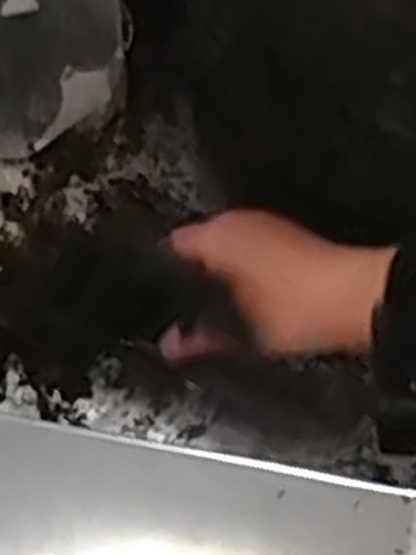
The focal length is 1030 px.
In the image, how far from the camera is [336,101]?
0.45 metres

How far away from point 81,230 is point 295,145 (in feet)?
0.51

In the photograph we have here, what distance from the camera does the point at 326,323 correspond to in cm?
43.8

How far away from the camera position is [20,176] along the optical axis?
634mm

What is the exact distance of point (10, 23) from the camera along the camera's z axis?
0.51 meters

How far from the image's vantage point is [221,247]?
46.0cm

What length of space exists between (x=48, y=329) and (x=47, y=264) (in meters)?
0.04

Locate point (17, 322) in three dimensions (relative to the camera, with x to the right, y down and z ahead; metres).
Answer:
(-0.110, 0.026, 0.590)

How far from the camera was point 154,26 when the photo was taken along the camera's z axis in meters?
0.65

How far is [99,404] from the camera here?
0.58 m

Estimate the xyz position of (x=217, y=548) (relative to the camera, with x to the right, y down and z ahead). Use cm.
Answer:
(0.3, 9.8, 36.7)

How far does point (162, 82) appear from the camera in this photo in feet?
2.14

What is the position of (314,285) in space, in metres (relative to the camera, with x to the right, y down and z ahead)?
(0.046, 0.004, 0.443)

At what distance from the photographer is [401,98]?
0.43m
